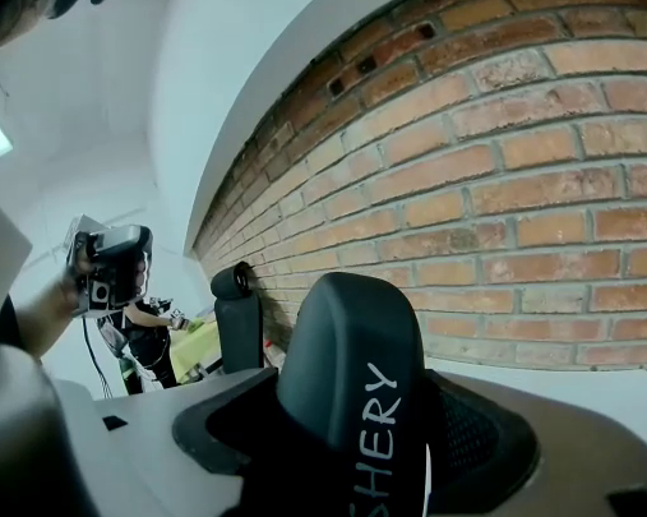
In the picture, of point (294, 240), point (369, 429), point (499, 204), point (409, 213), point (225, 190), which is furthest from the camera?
point (225, 190)

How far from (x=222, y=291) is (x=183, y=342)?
64.6cm

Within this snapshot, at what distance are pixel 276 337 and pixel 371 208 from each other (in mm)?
998

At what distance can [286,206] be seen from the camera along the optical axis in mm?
573

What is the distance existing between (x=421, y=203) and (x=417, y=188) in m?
0.03

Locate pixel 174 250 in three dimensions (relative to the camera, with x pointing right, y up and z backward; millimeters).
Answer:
(-1688, 118, -1953)

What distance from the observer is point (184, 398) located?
65 mm

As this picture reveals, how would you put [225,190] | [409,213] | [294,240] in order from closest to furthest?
[409,213] → [294,240] → [225,190]

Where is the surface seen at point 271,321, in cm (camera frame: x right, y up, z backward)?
(-29.8, -34.4, -103.9)

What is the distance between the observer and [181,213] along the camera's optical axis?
1.06 meters

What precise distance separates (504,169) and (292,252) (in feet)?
1.88

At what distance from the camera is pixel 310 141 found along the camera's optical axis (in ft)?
1.40

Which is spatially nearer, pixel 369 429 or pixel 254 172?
pixel 369 429

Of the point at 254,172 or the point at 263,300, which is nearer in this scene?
the point at 254,172

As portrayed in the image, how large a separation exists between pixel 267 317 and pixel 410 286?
2.928 feet

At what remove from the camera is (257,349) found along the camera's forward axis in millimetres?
770

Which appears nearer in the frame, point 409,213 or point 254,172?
point 409,213

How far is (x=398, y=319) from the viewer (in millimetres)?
97

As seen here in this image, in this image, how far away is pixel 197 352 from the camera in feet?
3.83

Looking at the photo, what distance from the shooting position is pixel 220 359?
2.07 m

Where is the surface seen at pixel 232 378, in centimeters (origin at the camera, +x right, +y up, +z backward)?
(-5.2, -6.4, -9.1)

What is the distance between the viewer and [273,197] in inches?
23.70
